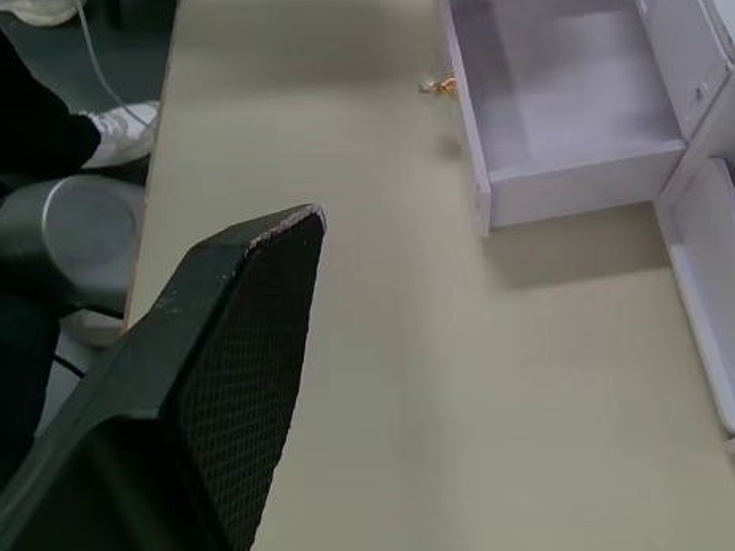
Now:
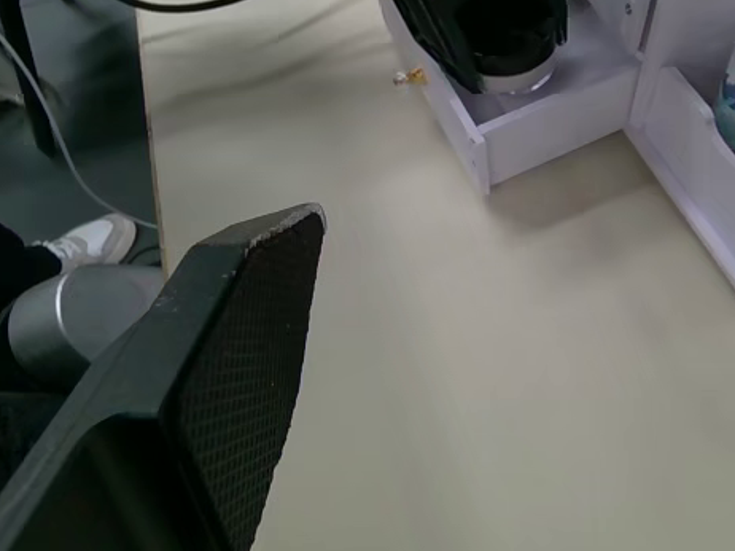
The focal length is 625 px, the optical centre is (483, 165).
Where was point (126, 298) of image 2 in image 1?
[120, 218]
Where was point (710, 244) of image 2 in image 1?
[708, 361]
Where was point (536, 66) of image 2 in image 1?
moved
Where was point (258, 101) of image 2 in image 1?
[282, 65]
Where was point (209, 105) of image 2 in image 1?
[231, 57]
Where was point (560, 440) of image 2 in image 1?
[483, 530]
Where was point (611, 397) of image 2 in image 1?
[551, 499]
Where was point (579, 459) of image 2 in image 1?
out of view
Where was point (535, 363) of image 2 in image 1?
[482, 437]
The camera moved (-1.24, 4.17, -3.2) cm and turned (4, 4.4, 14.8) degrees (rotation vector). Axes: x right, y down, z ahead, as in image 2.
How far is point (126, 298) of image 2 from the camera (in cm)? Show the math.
Same point in image 1: (120, 218)
Lens distortion: small
Corrected for the turn = (120, 218) rotated by (-4, -4.4, -14.8) degrees = (81, 369)
Parallax in y = 369 - 298 = 71 px
Pixels from centre = 369 - 165 = 204 px
Depth = (focal length * move down - pixels from centre * move ahead) / parallax = (625 * 4.17 - 204 * (-3.2)) / 71 = (2606.25 - (-652.8)) / 71 = 3259.05 / 71 = 45.9 cm
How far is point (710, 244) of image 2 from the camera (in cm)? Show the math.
Same point in image 1: (708, 361)
Lens distortion: small
Corrected for the turn = (708, 361) rotated by (-4, -4.4, -14.8) degrees = (707, 345)
Parallax in y = 345 - 244 = 101 px
Pixels from centre = 345 - 165 = 180 px
Depth = (focal length * move down - pixels from centre * move ahead) / parallax = (625 * 4.17 - 180 * (-3.2)) / 101 = (2606.25 - (-576)) / 101 = 3182.25 / 101 = 31.5 cm
